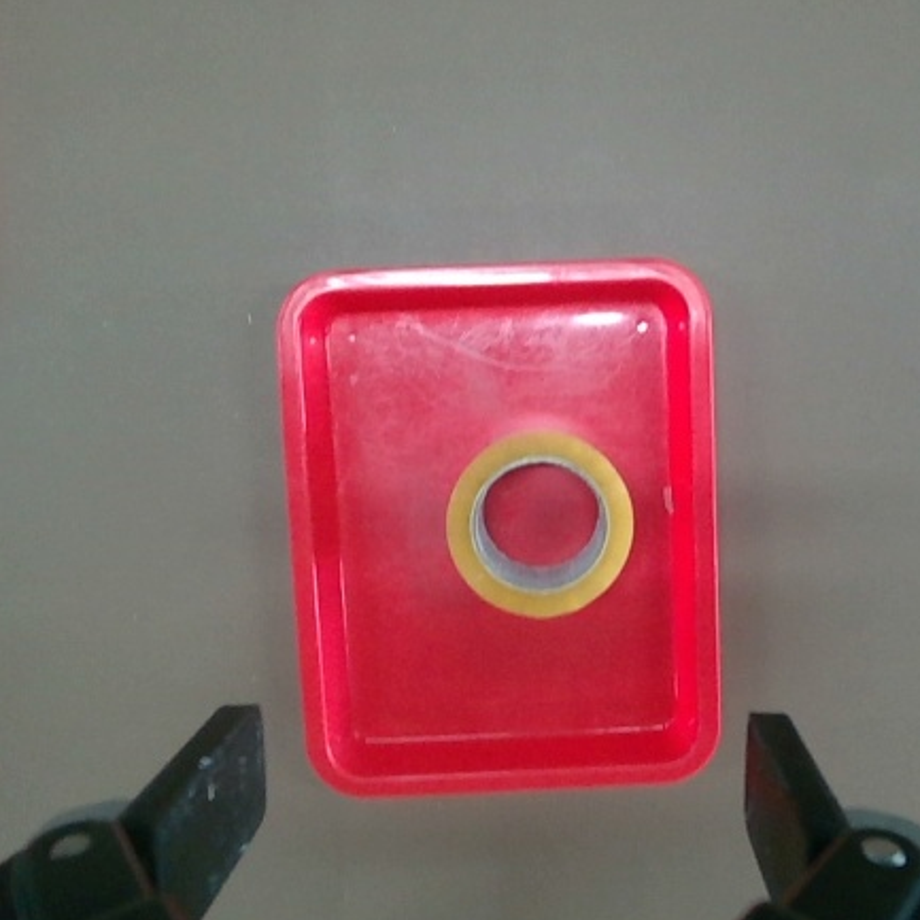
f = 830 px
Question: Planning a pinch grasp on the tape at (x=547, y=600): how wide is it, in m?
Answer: ~0.111 m

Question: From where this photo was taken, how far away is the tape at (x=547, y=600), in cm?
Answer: ~49.7 cm

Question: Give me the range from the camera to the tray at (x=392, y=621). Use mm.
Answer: ~547 mm

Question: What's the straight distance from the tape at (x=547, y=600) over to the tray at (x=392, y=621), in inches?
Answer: ~4.7 in

